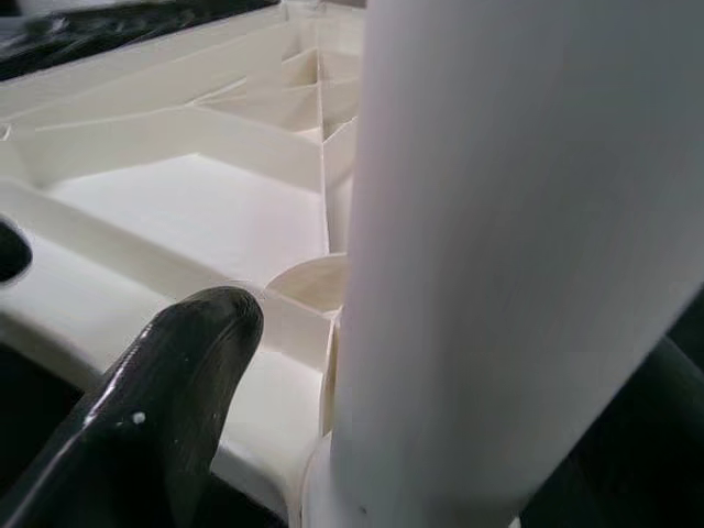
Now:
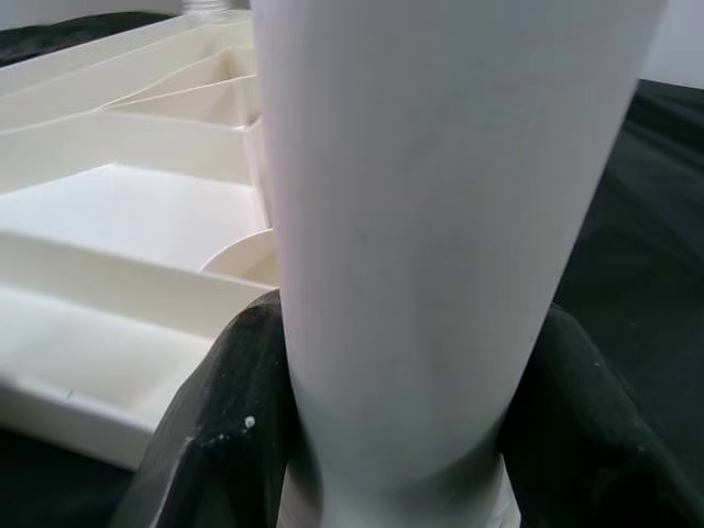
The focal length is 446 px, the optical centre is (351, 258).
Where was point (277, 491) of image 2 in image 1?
on the gripper
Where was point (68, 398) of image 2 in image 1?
hidden
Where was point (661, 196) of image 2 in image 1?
out of view
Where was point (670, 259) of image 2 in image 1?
out of view
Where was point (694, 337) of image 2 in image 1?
out of view
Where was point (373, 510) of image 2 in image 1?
out of view
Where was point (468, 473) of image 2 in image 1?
out of view
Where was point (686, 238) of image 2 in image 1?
out of view
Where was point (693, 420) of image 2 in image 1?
out of view
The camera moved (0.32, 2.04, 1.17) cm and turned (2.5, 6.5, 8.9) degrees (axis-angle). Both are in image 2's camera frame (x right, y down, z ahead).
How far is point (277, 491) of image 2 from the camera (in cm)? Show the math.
Match in image 1: it moves with the camera, so can't triangulate
Depth ≈ 6.2 cm
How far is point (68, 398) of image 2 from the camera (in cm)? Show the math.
Match in image 1: hidden, so can't triangulate
Depth ≈ 13.4 cm
